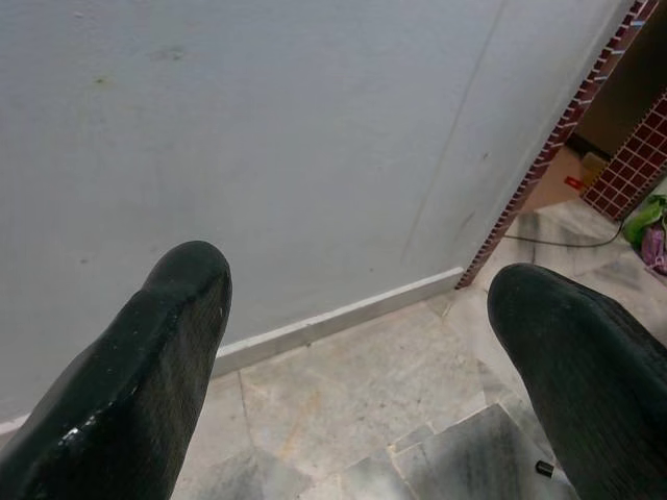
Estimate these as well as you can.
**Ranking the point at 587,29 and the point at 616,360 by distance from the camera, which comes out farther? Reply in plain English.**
It would be the point at 587,29.

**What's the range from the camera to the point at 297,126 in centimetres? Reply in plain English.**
57.5 cm.

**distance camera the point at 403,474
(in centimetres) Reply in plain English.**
It's 87.2 cm away.

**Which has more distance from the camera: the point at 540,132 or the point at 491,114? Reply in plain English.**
Farther: the point at 540,132

